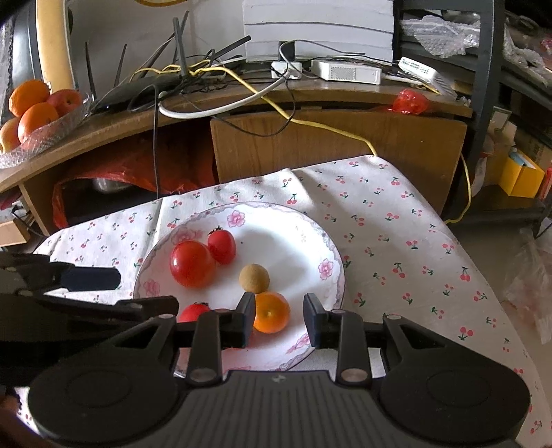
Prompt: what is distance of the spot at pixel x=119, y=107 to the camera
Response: 13.6 inches

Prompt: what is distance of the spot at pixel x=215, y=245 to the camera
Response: 9.2 inches

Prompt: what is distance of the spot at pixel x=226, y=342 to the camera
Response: 3.6 inches

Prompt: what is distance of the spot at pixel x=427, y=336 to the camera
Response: 2.8 inches

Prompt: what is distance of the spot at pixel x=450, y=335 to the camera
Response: 6.9 inches

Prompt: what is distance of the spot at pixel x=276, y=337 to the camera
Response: 7.3 inches

